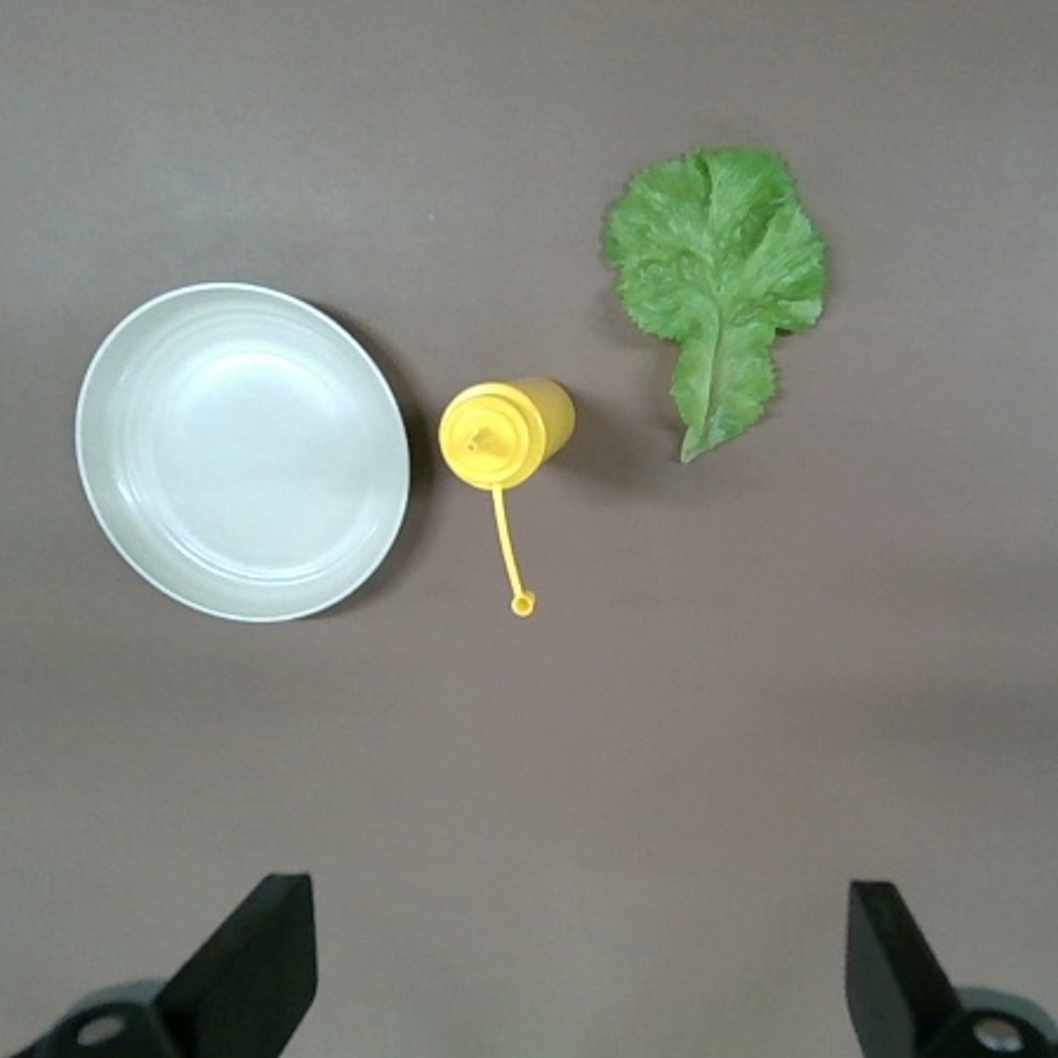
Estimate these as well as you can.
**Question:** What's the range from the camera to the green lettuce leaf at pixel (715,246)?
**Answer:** 49.8cm

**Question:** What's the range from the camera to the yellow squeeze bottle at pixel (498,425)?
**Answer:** 39.0cm

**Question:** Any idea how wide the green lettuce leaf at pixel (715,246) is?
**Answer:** 10.6cm

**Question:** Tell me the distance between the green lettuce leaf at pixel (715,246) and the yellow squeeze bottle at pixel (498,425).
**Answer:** 18.8cm

